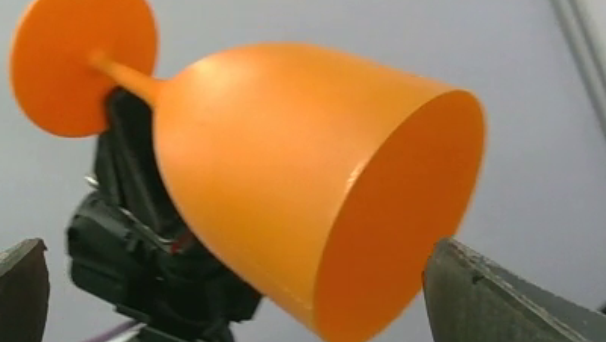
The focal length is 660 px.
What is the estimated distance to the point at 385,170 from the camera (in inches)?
6.57

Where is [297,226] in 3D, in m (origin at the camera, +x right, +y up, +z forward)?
(-0.002, -0.014, 0.166)

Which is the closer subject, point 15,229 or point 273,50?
point 273,50

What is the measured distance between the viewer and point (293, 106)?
182 mm

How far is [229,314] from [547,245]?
610mm

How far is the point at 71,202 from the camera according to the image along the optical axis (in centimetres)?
81.2

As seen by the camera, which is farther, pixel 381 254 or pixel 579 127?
pixel 579 127

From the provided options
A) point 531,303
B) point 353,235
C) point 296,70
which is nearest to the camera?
point 531,303

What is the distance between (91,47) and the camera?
0.28m

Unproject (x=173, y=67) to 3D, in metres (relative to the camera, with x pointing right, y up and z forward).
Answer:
(-0.168, 0.134, 0.835)

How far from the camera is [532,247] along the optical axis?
0.92 metres

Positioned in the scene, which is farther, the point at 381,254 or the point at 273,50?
the point at 273,50

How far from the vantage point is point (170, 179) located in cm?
21.1

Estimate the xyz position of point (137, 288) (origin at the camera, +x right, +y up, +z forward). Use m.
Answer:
(-0.113, -0.080, 0.435)

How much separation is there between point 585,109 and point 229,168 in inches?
33.48

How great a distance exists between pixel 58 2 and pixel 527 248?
2.584 feet

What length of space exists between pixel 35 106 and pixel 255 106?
0.13 meters

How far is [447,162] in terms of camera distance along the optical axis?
7.48 inches

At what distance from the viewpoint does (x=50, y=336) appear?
2.585ft

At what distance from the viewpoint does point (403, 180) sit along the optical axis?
0.575ft

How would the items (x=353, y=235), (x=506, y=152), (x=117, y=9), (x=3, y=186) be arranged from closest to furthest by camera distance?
(x=353, y=235)
(x=117, y=9)
(x=3, y=186)
(x=506, y=152)

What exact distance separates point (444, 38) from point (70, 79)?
0.70 m

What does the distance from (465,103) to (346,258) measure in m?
0.06
